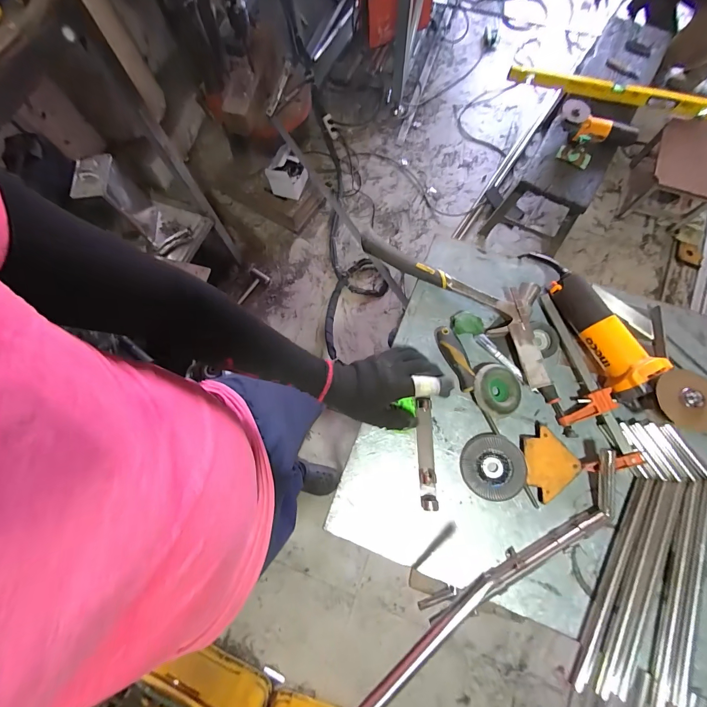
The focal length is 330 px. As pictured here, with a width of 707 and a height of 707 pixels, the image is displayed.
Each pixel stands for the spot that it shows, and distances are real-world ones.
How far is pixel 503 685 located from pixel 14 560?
5.522 feet

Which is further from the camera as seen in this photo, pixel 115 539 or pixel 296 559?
pixel 296 559

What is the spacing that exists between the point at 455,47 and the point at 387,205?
4.236 feet

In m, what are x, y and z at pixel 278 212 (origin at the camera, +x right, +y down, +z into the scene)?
(-0.370, -0.693, 1.639)

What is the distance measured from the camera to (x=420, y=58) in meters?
1.971

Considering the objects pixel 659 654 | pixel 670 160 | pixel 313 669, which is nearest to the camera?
pixel 659 654

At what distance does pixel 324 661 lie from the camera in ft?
3.895

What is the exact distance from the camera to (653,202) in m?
1.628

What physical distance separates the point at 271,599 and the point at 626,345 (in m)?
1.408

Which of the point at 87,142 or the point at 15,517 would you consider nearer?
the point at 15,517

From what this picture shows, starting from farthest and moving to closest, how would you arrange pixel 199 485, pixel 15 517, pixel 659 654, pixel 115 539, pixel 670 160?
pixel 670 160
pixel 659 654
pixel 199 485
pixel 115 539
pixel 15 517

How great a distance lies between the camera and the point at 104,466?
218 millimetres

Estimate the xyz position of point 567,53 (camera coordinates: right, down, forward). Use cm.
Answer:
(127.3, -177.9, 197.4)

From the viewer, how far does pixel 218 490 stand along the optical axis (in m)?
0.334

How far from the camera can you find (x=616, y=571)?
48.3 cm

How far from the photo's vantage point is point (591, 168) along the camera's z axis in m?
1.240

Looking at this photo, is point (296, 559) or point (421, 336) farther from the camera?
point (296, 559)

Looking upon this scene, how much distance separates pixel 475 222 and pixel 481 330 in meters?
1.312

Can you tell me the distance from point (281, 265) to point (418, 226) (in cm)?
72.4

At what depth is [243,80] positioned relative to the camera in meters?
1.202

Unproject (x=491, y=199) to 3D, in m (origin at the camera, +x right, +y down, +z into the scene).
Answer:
(0.703, -0.786, 1.697)

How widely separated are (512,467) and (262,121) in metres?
1.353

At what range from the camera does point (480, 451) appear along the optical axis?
52.4 centimetres
